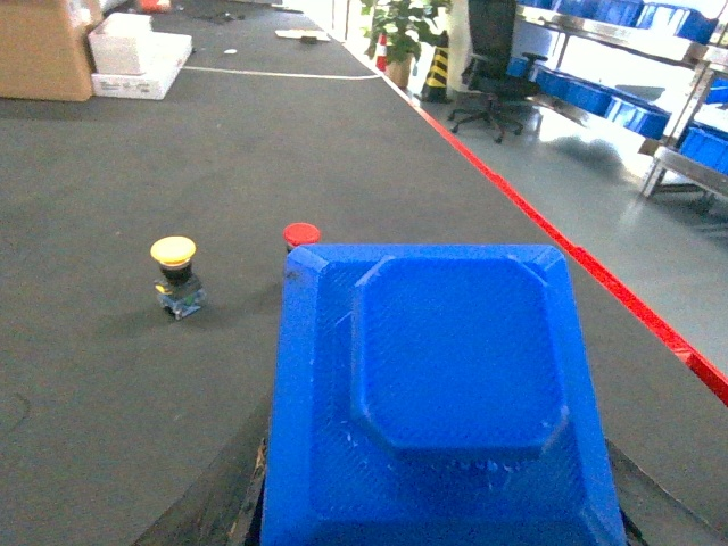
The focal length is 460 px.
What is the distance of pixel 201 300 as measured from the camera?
1.599ft

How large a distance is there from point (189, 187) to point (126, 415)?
0.444 meters

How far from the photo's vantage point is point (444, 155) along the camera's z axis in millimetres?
969

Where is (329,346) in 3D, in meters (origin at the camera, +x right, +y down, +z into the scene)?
(-0.006, 0.009, 0.063)

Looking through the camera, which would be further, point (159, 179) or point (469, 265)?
point (159, 179)

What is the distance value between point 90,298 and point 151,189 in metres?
0.275

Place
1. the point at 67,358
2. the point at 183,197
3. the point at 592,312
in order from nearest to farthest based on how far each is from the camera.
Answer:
the point at 67,358
the point at 592,312
the point at 183,197

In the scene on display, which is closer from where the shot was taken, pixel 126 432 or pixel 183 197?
pixel 126 432

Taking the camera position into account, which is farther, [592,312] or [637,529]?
[592,312]

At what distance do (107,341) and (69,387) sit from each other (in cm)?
5.7

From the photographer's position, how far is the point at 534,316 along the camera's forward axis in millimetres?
64

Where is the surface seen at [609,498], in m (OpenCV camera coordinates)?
(0.031, 0.029, 0.061)

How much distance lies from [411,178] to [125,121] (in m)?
0.582

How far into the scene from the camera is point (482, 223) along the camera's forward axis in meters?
0.742

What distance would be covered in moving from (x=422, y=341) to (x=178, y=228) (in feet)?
2.056

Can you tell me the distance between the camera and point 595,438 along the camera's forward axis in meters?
0.064

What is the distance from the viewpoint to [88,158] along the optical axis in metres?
0.761

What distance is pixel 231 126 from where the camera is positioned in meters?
0.962

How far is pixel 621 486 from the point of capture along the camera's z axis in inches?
2.62

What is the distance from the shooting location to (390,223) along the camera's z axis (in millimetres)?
704

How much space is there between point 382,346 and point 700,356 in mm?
612

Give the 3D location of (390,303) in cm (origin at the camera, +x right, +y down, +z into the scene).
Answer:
(0.2, 0.3, 6.3)

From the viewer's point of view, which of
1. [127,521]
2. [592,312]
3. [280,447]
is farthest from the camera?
[592,312]
